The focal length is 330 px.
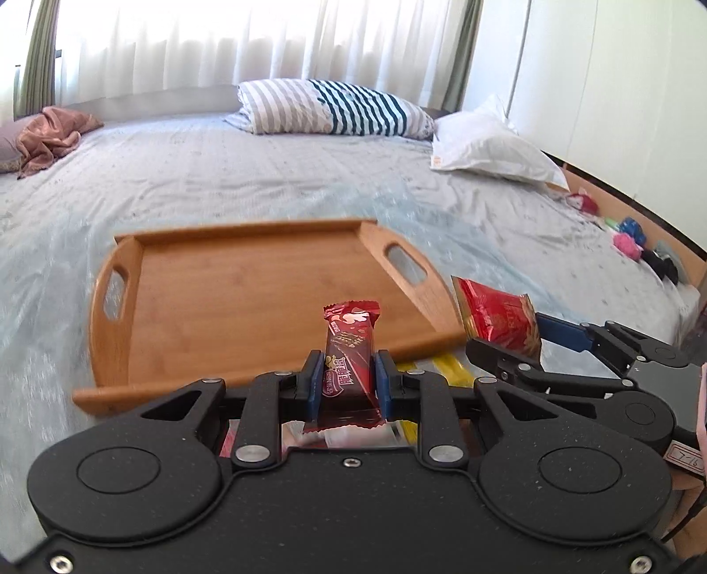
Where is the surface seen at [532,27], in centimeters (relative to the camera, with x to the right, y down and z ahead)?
(86.0, -120.1, 105.5)

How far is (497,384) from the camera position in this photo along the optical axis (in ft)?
0.300

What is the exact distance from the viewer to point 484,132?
1023 mm

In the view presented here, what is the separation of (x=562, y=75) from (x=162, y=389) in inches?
65.03

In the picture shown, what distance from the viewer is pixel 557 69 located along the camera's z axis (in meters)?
1.033

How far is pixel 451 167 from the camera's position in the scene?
99.5 centimetres

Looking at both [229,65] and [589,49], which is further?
[229,65]

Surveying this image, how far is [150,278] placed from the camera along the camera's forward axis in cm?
31.6

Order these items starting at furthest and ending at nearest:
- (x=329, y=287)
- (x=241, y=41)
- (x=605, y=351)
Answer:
(x=241, y=41)
(x=329, y=287)
(x=605, y=351)

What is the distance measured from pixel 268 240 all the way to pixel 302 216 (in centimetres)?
10.0

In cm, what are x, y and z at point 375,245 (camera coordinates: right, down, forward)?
(3.0, -4.4, 44.5)

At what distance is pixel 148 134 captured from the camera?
0.945 m

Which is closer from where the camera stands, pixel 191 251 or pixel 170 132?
pixel 191 251

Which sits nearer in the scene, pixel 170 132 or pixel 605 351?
pixel 605 351

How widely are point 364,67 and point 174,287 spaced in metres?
1.693

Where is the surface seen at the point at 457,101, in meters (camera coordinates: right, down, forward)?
(0.632, -1.064, 1.719)

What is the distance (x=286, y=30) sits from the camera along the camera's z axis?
126.0cm

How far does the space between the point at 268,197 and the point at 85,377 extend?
431 mm

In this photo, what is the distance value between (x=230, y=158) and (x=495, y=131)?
0.880 m

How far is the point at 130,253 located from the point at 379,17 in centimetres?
178.3

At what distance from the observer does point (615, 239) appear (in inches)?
29.63

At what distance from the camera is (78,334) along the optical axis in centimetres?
22.6

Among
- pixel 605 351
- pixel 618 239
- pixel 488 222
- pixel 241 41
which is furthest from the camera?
pixel 241 41
